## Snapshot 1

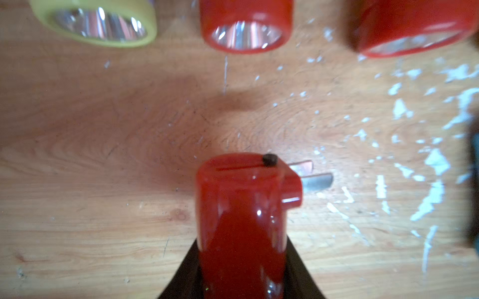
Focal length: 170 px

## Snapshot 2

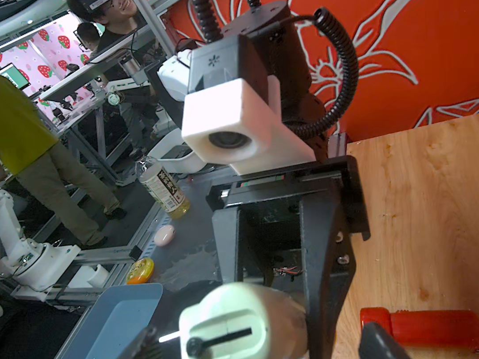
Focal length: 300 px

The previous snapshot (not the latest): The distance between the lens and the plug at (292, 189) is 0.065 metres.
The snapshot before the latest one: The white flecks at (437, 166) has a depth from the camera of 0.136 metres.
